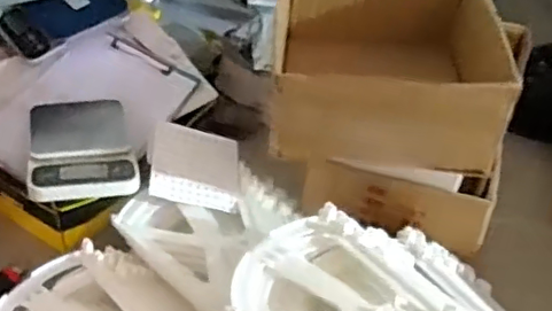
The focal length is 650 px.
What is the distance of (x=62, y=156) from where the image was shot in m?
0.839

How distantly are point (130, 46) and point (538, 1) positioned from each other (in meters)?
1.419

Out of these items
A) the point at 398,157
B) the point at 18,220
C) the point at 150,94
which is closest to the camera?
the point at 398,157

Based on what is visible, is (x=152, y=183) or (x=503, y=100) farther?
(x=152, y=183)

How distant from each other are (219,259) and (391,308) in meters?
0.230

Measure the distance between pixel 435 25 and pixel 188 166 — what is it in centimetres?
40.6

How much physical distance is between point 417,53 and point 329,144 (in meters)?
0.303

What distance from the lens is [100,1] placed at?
1.051 metres

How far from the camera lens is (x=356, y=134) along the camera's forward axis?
2.530 ft

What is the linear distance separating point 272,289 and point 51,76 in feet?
1.698

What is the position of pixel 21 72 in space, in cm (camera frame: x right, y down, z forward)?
(-39.6, -13.0, 96.9)

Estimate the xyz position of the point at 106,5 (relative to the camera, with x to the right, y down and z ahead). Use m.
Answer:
(-0.280, -0.248, 1.051)

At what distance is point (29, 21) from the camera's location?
101.8 cm

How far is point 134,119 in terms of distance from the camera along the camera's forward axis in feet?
3.138

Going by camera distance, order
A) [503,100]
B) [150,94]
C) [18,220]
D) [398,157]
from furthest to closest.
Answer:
[150,94]
[18,220]
[398,157]
[503,100]

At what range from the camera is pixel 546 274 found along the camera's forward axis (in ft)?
3.063

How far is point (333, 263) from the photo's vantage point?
2.387 feet

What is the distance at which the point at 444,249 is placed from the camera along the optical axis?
0.886 m

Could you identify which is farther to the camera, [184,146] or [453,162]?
[184,146]

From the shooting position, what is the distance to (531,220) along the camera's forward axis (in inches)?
39.14

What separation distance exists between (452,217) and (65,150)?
1.731ft

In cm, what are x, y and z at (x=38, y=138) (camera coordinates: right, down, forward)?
(-32.6, -2.5, 85.5)
